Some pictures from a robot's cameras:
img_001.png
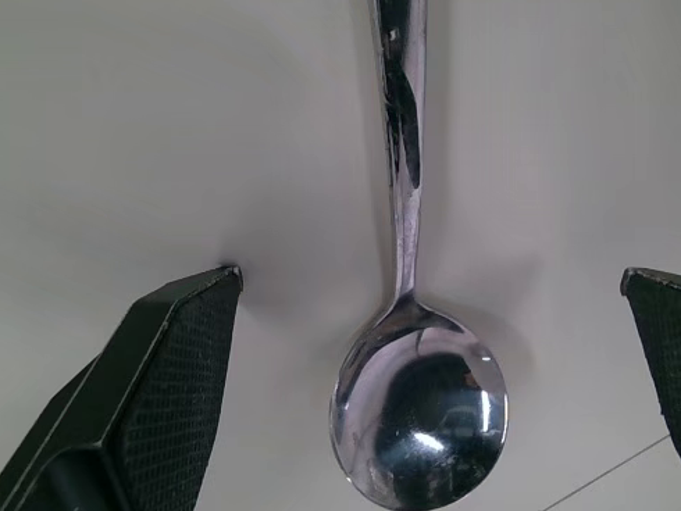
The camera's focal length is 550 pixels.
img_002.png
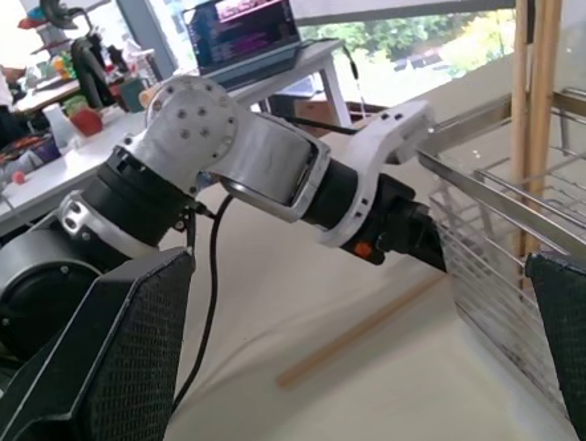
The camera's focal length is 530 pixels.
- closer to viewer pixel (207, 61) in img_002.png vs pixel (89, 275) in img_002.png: Pixel (89, 275) in img_002.png
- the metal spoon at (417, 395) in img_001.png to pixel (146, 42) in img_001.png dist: 7.9 cm
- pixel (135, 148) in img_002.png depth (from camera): 31.7 cm
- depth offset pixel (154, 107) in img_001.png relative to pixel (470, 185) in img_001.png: -2.6 cm
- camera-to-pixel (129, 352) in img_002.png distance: 6.8 cm
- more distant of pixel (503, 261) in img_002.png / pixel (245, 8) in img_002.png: Pixel (245, 8) in img_002.png
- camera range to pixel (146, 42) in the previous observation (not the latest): 7.9 cm
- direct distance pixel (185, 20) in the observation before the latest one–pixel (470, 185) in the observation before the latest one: 6.1 cm
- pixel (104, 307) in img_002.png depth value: 7.0 cm
